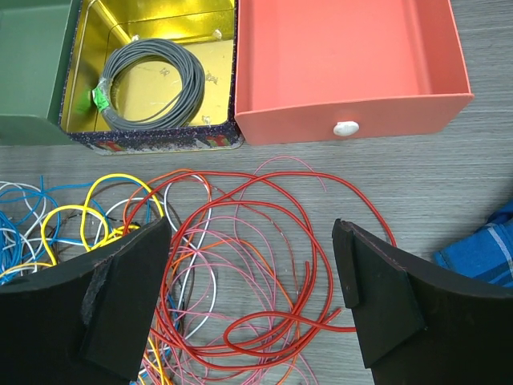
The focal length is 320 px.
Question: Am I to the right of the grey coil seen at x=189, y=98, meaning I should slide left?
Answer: Yes

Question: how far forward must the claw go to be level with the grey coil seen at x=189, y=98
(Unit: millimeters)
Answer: Approximately 202 mm.

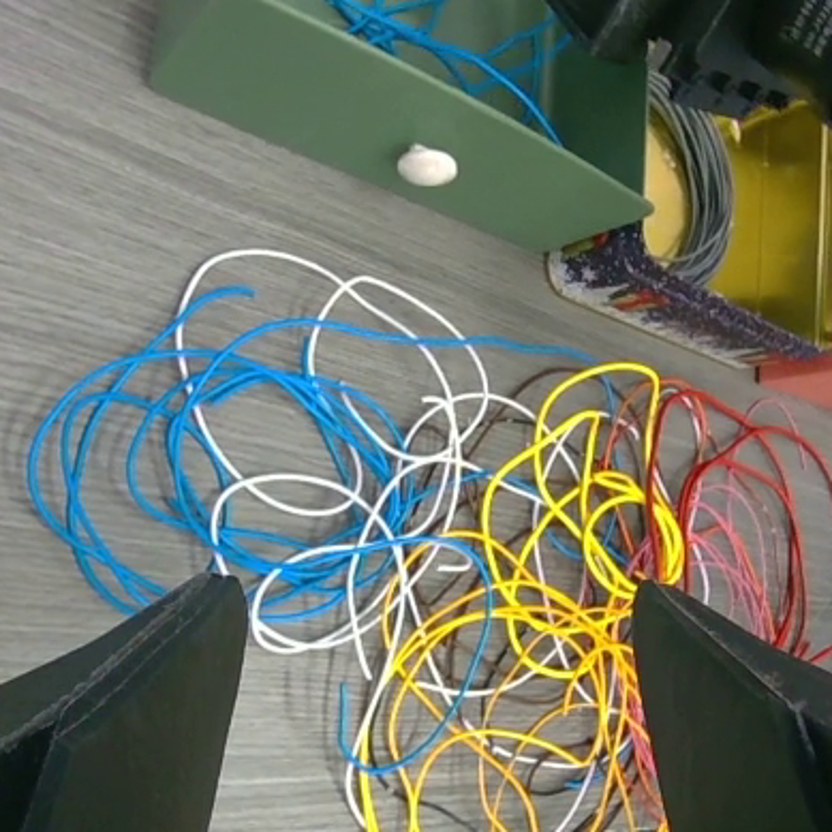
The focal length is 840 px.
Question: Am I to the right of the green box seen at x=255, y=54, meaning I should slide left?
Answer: Yes

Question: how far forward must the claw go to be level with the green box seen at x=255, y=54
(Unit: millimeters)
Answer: Approximately 182 mm.

